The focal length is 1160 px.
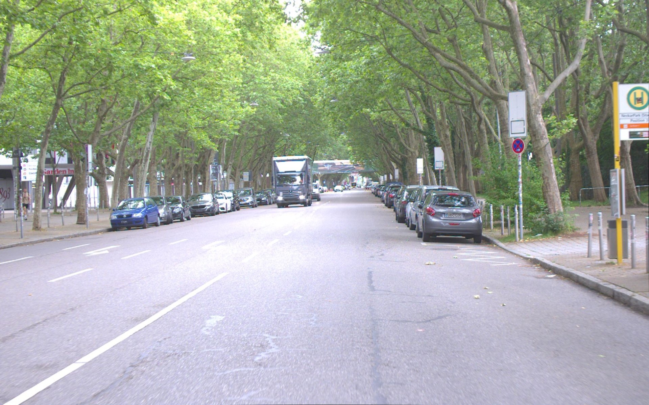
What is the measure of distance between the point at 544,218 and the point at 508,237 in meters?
1.14

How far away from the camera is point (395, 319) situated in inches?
537

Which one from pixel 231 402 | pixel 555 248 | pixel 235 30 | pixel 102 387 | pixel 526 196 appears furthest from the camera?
pixel 235 30

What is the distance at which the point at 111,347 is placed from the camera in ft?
37.7

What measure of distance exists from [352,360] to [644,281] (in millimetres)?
8440

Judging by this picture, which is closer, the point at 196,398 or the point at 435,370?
the point at 196,398

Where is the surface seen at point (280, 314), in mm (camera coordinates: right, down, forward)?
(-518, 1424, 14346)

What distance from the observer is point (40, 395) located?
880 centimetres

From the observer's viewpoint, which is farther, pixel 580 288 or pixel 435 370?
pixel 580 288

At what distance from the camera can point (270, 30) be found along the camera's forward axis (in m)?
71.5

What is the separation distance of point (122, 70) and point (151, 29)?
3.28m

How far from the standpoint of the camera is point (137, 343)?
38.5 feet

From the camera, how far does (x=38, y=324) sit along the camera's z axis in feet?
44.9

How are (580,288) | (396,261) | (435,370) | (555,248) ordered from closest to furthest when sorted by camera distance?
(435,370), (580,288), (396,261), (555,248)

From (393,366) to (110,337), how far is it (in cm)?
367

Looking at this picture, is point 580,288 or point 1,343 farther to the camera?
point 580,288

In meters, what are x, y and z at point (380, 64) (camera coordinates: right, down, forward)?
(2.68, -6.13, 53.29)

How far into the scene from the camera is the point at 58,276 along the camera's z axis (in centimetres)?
2182

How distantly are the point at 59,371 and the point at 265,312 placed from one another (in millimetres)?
4736

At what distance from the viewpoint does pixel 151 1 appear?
40.5m

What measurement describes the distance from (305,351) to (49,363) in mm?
2366

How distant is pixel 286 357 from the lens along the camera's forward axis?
34.6 ft

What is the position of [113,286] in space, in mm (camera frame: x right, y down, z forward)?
(-3380, 1425, 18764)
